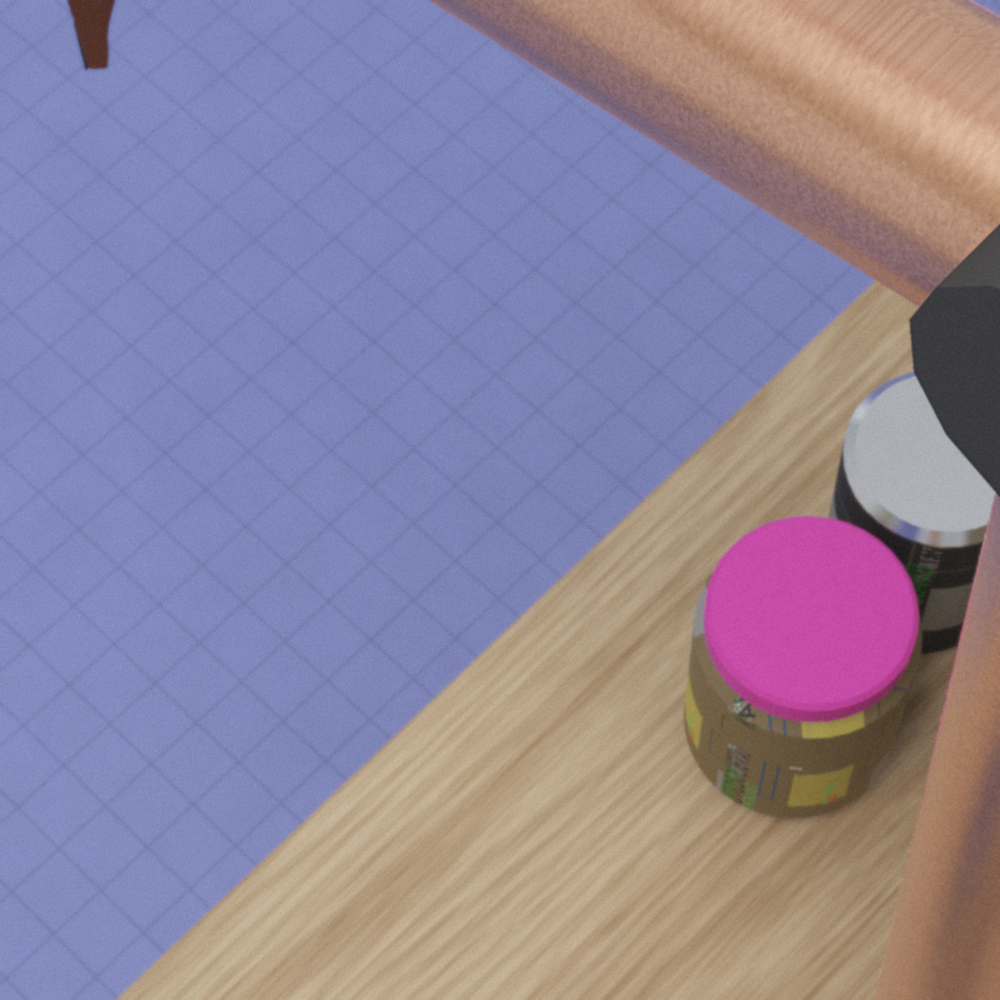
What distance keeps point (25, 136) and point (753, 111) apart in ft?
5.46

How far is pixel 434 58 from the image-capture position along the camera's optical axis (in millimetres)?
2124

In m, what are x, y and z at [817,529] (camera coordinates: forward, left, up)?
(1.014, -0.116, -0.011)

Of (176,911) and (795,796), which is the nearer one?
(795,796)

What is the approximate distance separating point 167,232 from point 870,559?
3.736ft

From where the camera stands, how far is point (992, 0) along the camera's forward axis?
2.14 m

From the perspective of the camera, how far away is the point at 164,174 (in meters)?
2.08

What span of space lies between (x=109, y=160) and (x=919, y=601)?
3.807 feet

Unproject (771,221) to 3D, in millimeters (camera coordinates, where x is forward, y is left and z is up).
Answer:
(2055, -201, 206)

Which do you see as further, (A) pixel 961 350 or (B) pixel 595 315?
(B) pixel 595 315

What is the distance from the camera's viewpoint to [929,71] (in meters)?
0.48

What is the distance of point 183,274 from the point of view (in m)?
2.04

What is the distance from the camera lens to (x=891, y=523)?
1.02 metres

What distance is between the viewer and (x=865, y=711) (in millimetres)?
1000

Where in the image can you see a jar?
[800,666]

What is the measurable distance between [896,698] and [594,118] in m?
1.15

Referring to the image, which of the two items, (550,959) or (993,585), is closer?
(993,585)

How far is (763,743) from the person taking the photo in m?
1.01
